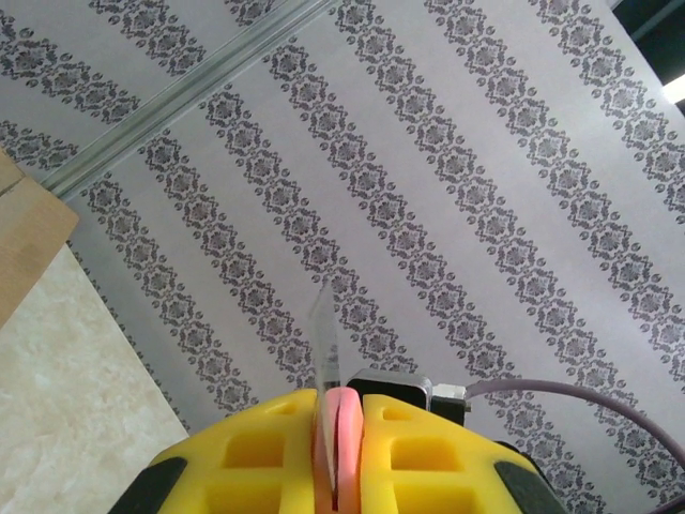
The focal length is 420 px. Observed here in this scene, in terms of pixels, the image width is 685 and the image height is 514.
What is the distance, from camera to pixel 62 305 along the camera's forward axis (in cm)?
60.5

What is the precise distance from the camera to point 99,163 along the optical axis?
0.73m

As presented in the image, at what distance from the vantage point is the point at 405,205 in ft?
2.29

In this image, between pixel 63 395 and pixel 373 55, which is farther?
pixel 373 55

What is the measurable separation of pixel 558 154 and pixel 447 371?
0.39 m

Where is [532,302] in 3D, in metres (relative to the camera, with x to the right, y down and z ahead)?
(0.322, 0.068, 0.685)

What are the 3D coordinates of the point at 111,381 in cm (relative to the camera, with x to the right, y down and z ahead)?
(-32.4, 17.6, 60.6)

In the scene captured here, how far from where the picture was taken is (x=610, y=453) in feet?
2.25

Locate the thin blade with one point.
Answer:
(323, 333)

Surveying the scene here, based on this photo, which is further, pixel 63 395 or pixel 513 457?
pixel 63 395

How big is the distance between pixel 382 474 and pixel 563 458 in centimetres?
79.4

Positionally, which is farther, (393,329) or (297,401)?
(393,329)

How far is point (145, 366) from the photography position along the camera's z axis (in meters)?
0.75

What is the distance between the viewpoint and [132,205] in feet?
2.44

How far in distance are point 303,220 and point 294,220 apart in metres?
0.01

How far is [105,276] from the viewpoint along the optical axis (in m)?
0.75

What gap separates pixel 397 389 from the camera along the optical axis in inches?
8.12

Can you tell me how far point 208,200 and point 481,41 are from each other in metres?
0.52
